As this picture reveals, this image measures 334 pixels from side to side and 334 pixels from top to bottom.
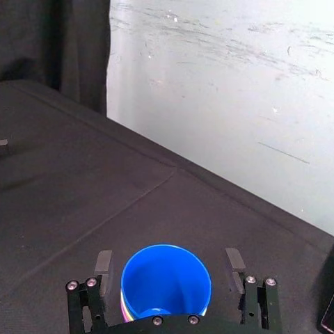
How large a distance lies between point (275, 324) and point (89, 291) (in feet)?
0.313

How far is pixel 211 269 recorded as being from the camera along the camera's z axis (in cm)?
32.4

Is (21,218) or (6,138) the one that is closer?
(21,218)

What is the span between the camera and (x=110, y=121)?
1.974ft

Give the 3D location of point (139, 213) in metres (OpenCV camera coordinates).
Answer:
(-0.039, 0.065, 0.386)

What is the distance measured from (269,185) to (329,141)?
0.179m

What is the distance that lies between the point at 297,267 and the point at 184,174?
0.215 metres

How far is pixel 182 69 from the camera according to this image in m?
0.750

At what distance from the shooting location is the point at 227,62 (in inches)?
25.92

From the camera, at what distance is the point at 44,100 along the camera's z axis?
65.6 cm

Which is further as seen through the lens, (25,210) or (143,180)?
(143,180)

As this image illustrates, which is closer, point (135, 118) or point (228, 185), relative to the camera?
point (228, 185)

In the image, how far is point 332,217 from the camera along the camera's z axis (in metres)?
0.632

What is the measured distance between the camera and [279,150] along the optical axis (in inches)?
25.84

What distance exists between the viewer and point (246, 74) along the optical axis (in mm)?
640

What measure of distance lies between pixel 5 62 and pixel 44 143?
365 millimetres

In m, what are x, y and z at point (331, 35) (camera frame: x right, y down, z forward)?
(0.296, -0.238, 0.512)

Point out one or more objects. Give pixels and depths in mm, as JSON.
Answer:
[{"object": "blue cup", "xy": [165, 285], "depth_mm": 239}]
